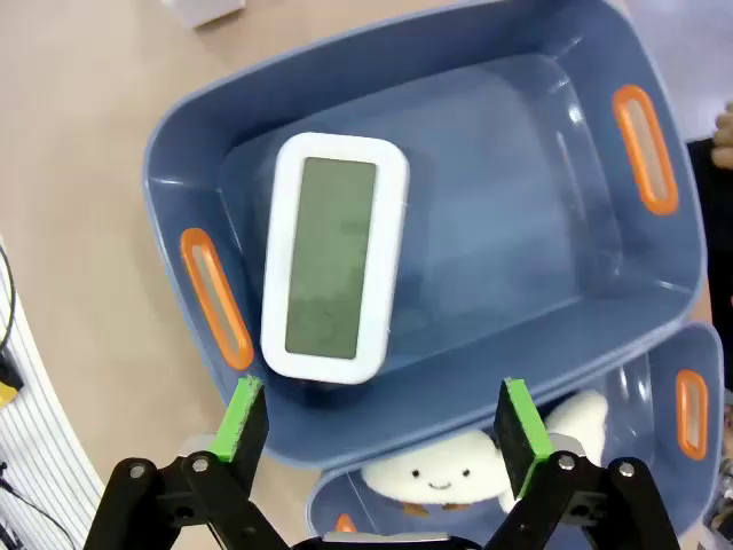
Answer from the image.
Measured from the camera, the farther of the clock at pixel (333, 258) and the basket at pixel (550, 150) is the basket.
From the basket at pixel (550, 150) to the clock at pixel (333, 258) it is 17.0 centimeters.
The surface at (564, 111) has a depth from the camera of 25.4 centimeters.
